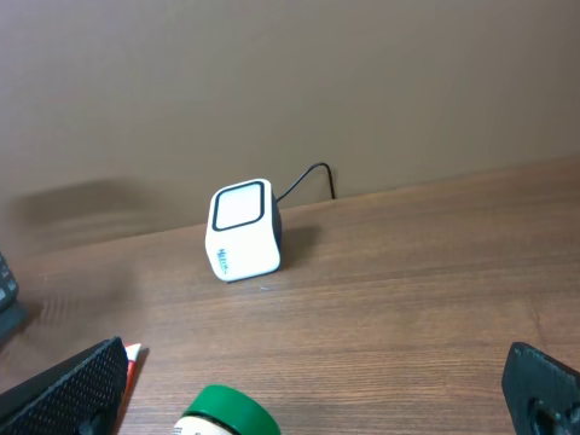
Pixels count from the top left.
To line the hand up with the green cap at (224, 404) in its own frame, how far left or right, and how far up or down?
left: 57 millimeters, down: 136 millimeters
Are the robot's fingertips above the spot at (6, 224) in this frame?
no
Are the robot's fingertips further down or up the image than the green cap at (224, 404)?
up
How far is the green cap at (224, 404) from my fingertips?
178 millimeters
